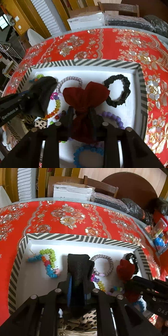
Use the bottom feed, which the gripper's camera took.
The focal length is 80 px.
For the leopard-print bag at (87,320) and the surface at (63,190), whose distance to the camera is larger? the surface at (63,190)
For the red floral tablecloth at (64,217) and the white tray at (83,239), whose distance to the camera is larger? the red floral tablecloth
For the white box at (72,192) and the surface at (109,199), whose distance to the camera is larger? the surface at (109,199)
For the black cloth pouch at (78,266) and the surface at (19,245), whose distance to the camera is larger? the surface at (19,245)
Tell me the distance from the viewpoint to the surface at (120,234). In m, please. 0.287 metres
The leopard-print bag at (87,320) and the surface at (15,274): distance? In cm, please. 15.0 centimetres
